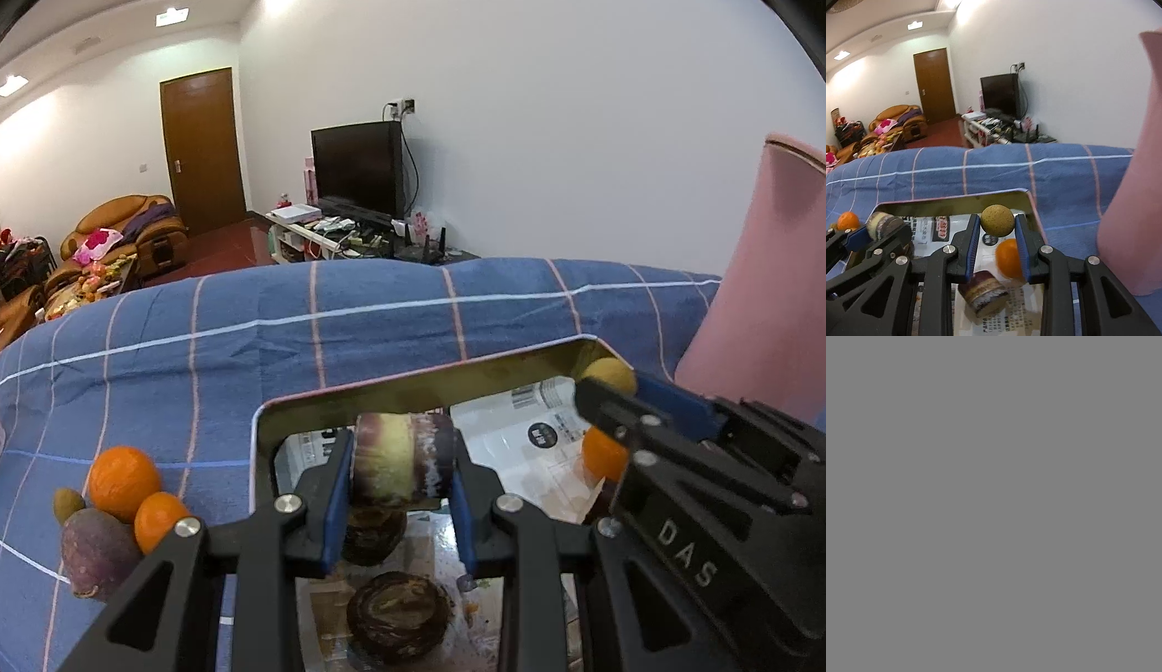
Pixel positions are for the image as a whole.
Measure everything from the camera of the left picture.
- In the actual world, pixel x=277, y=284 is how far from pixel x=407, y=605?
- 20 cm.
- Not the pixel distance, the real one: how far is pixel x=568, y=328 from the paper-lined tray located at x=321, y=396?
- 17 cm.
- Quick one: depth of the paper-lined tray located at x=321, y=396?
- 15 cm.
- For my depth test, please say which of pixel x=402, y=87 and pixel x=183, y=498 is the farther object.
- Pixel x=402, y=87.
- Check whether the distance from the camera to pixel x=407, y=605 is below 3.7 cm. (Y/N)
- N.
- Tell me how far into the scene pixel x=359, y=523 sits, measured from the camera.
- 12 cm.
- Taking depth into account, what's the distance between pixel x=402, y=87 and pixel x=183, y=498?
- 167 cm.
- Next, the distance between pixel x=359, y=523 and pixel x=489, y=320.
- 15 cm.
